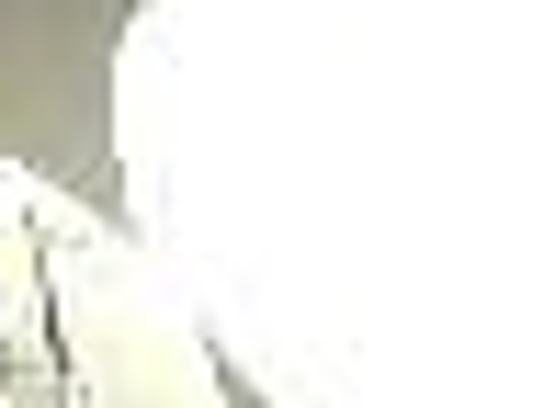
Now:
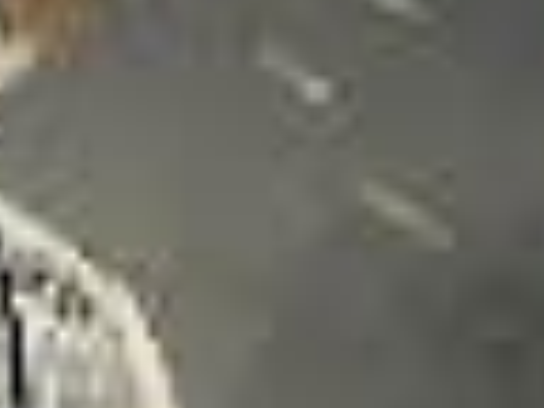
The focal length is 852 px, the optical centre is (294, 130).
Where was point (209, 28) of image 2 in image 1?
out of view
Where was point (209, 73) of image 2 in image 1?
out of view
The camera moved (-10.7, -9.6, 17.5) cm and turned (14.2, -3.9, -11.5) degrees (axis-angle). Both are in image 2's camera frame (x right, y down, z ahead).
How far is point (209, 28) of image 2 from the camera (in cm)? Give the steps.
Match in image 1: out of view, so can't triangulate
Estimated depth: about 45.0 cm
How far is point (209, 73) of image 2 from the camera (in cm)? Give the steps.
Match in image 1: out of view, so can't triangulate
Estimated depth: about 42.9 cm
